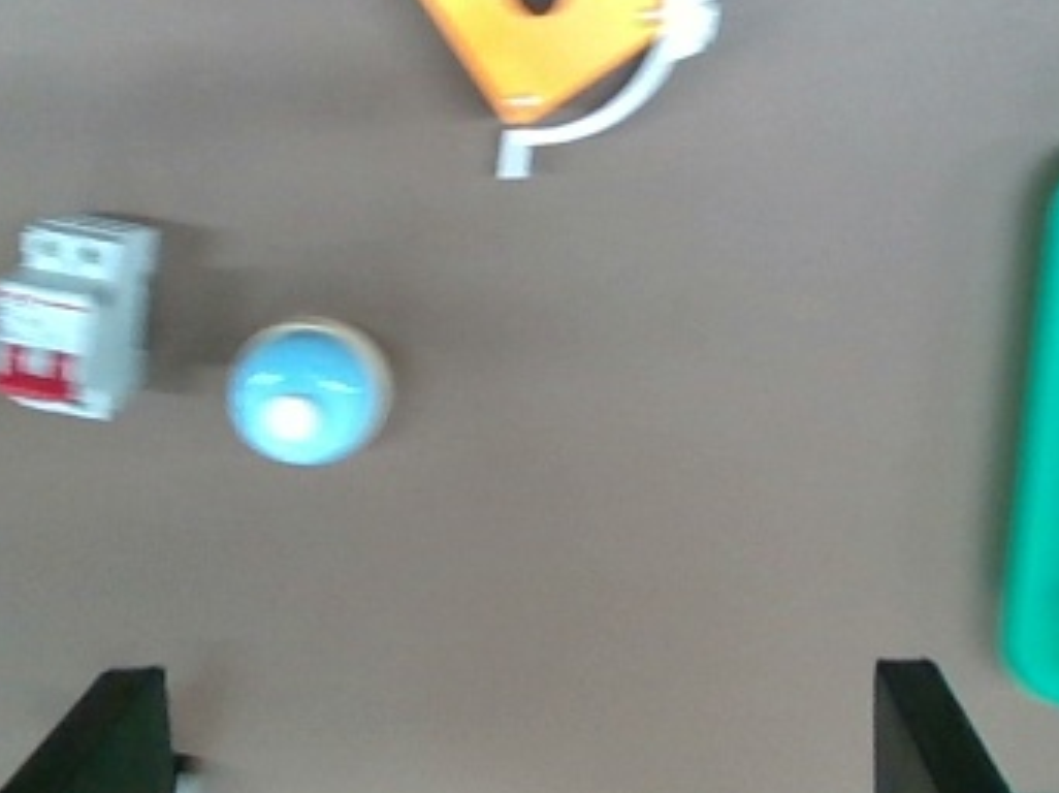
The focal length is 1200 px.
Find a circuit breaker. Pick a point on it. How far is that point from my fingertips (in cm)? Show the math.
Where the fingertips would meet: at (522, 686), depth ≈ 16.4 cm
Circuit breaker: at (69, 314), depth ≈ 47.4 cm
Ahead = object depth - fingertip depth = 47.4 - 16.4 = 31.0 cm
Right of the fingertips ≈ -20.1 cm
Down from the fingertips ≈ -3.4 cm
Distance = √(ahead² + right² + down²) = √(31.0² + (-20.1)² + (-3.4)²) = 37.1 cm
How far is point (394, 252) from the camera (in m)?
0.530
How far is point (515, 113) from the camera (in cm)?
45.6
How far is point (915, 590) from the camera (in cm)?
56.3
